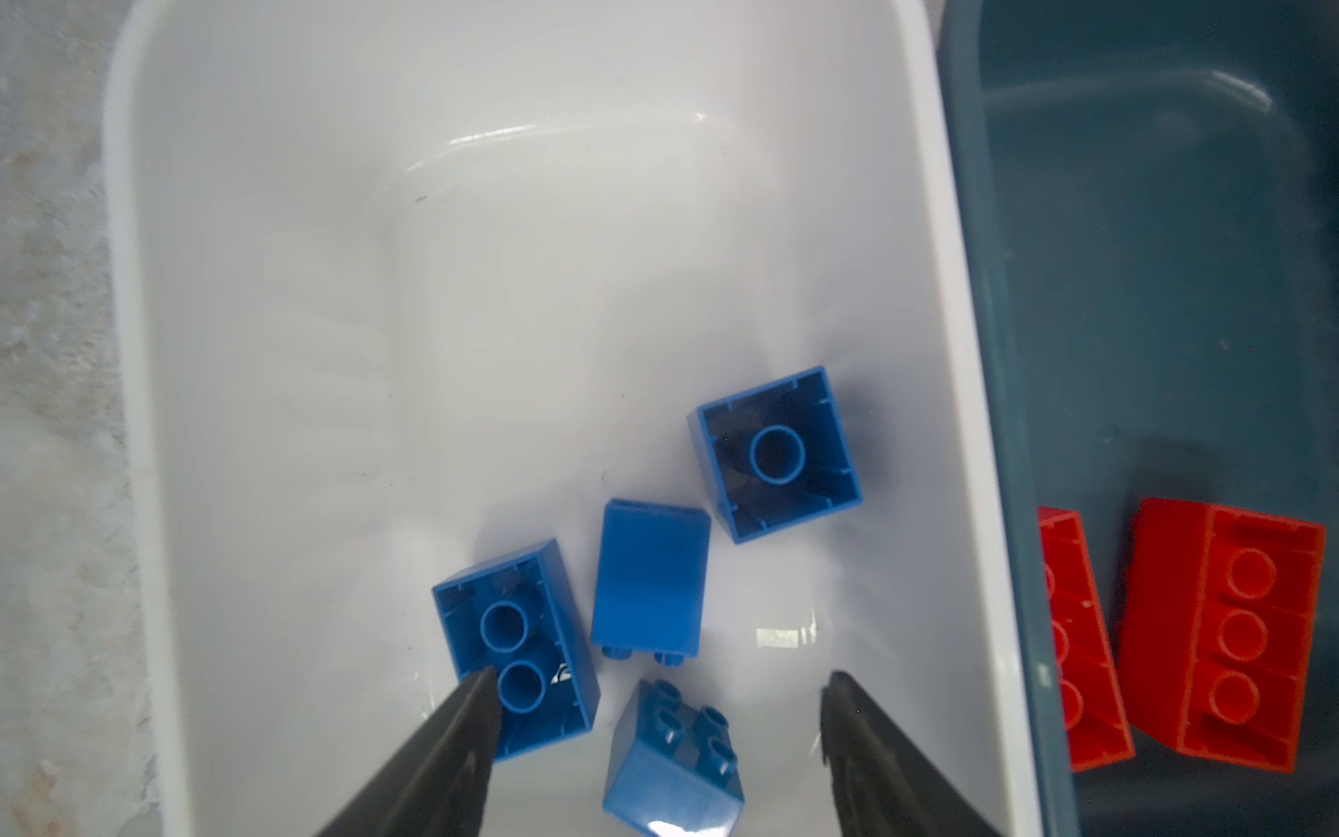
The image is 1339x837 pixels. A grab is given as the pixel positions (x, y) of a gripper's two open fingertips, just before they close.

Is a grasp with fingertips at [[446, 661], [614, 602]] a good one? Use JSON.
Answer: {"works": true}

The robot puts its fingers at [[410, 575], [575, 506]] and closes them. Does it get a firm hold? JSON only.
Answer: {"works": false, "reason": "blocked"}

